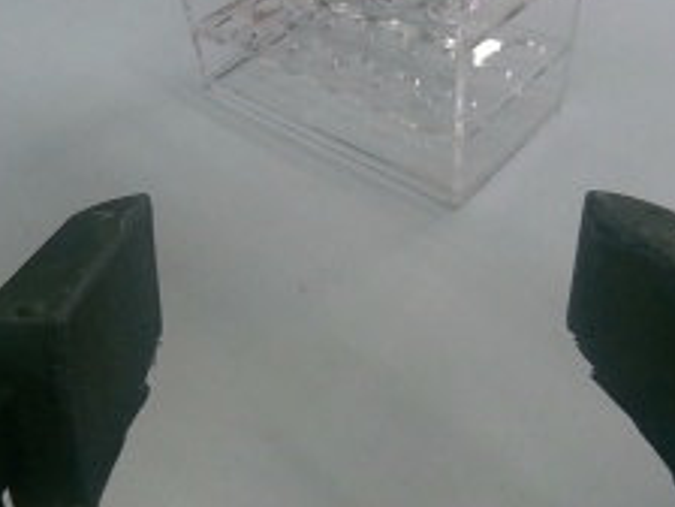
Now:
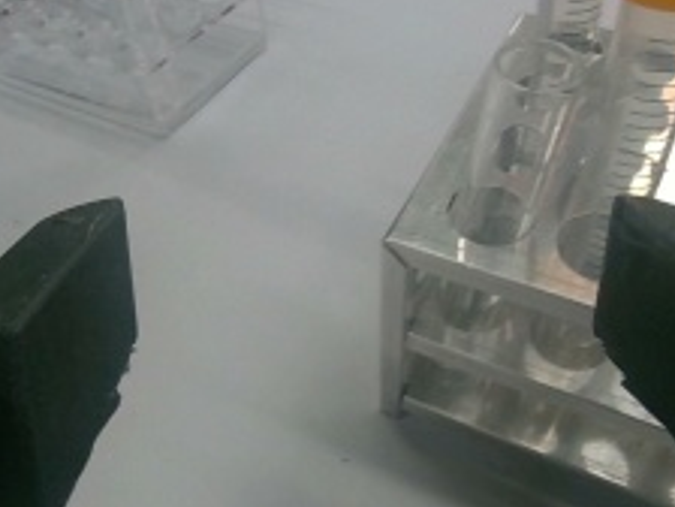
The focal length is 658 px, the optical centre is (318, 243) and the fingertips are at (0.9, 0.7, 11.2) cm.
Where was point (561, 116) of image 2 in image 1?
out of view
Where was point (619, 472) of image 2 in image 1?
out of view
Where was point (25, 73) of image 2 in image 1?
[303, 116]
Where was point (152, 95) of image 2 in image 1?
[456, 162]
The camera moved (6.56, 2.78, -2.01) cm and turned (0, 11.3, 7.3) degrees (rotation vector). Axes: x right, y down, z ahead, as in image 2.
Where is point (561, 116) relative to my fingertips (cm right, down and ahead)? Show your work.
Same point in image 1: out of view, so can't triangulate
Estimated depth ≈ 15.8 cm
Right of the camera = (x - centre x) * depth / focal length = (561 - 318) * 15.8 / 658 = 5.8 cm
Down from the camera = (y - centre y) * depth / focal length = (116 - 243) * 15.8 / 658 = -3.0 cm
From the fingertips = (right, down, depth) - fingertips = (5.8, -3.0, 15.8) - (0.9, 0.7, 11.2) = (4.9, -3.7, 4.6) cm
Between the fingers? no
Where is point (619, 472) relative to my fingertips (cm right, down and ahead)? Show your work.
Same point in image 1: out of view, so can't triangulate
Estimated depth ≈ 16.2 cm
Right of the camera = (x - centre x) * depth / focal length = (619 - 318) * 16.2 / 658 = 7.4 cm
Down from the camera = (y - centre y) * depth / focal length = (472 - 243) * 16.2 / 658 = 5.6 cm
From the fingertips = (right, down, depth) - fingertips = (7.4, 5.6, 16.2) - (0.9, 0.7, 11.2) = (6.5, 4.9, 5.0) cm
Between the fingers? no
